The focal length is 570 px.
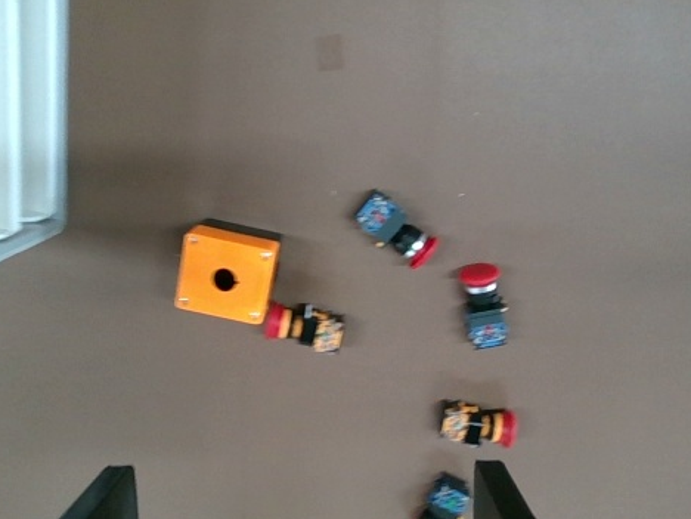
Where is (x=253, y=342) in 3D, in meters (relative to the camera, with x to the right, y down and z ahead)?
(-0.094, 0.085, 0.586)

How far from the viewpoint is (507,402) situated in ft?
1.969

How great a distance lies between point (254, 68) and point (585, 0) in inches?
11.50

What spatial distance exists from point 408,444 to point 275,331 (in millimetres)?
199

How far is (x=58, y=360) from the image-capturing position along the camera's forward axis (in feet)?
1.954

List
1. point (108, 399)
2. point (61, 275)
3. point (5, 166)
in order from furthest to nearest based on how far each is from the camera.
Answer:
1. point (108, 399)
2. point (61, 275)
3. point (5, 166)

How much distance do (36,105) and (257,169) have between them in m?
0.196

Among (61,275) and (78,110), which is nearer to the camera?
(78,110)

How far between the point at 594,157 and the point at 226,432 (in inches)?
18.24

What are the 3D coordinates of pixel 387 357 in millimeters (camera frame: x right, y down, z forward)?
(43, 100, 587)

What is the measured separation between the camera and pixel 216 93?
1.691 ft

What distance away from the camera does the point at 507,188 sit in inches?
21.07

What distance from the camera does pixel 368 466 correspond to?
0.626 m

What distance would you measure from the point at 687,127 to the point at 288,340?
42.6 cm

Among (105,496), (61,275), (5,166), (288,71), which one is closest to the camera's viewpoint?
(105,496)

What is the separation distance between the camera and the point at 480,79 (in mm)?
507

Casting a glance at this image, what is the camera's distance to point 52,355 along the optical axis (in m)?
0.594

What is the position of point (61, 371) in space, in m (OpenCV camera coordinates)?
(-0.300, 0.118, 0.599)

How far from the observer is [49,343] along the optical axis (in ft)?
1.938

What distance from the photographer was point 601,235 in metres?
0.547

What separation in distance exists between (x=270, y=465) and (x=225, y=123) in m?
0.367

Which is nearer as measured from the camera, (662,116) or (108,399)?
(662,116)

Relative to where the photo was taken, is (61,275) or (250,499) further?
(250,499)
